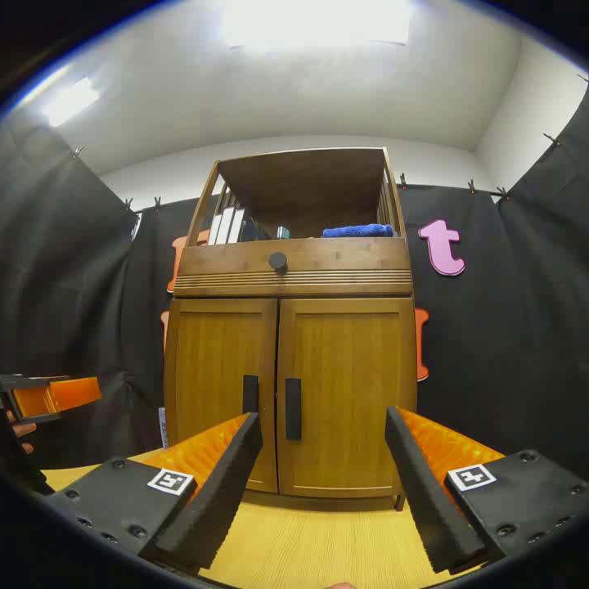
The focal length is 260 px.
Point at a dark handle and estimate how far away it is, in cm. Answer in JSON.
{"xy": [249, 383], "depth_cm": 47.8}
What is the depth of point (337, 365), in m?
0.50
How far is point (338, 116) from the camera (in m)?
1.90
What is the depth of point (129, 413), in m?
0.92
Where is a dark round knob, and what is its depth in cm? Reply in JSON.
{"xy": [279, 260], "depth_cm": 54.9}
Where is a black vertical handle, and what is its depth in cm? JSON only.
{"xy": [294, 414], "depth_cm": 45.9}
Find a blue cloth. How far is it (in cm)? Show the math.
Location: (373, 230)
Endpoints: (323, 231), (392, 230)
Apparent size = √((392 − 323)² + (231 − 230)²) = 69 px
Actual size ≈ 17.6 cm
Distance = focal length × actual size ÷ apparent size = 260 × 17.6 ÷ 69 = 66.3 cm
